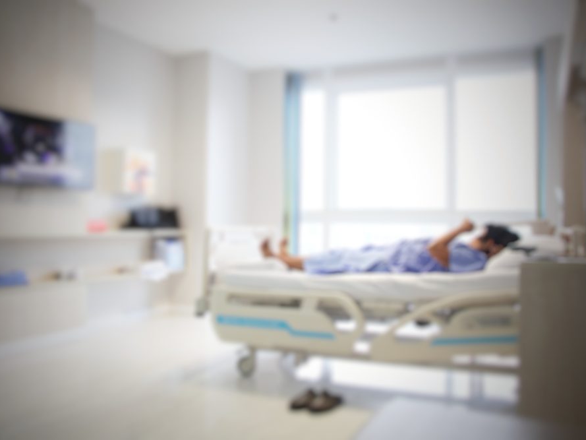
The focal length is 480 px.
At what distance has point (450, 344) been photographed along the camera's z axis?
238cm

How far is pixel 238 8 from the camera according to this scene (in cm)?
392

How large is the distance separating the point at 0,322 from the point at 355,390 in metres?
2.44

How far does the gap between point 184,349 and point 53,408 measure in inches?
48.7

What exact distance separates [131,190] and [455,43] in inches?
132

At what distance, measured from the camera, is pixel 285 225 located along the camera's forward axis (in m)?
5.47

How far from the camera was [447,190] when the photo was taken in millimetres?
5020

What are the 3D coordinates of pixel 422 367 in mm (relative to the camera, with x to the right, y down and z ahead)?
(814, 932, 3069)

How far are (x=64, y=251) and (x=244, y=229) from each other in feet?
5.38

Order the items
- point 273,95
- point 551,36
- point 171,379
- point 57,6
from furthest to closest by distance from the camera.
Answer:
point 273,95 > point 551,36 > point 57,6 > point 171,379

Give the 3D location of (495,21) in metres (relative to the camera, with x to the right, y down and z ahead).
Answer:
(1.73, -1.70, 4.17)

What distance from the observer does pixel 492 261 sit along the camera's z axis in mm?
2508

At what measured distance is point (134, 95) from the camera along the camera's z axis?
4667 millimetres

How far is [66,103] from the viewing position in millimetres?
3751

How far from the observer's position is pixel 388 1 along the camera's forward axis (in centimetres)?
378

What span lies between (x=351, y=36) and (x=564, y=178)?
2.21 metres

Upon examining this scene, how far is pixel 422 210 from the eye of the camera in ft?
16.7

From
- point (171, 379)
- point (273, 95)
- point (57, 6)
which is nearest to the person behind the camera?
point (171, 379)

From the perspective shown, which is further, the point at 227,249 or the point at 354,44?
the point at 354,44

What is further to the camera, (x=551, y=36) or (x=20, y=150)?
(x=551, y=36)

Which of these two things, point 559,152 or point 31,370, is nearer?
point 31,370

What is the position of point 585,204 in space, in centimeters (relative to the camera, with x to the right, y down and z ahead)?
(210, -11, 353)

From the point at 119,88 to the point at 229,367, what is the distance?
2874 millimetres
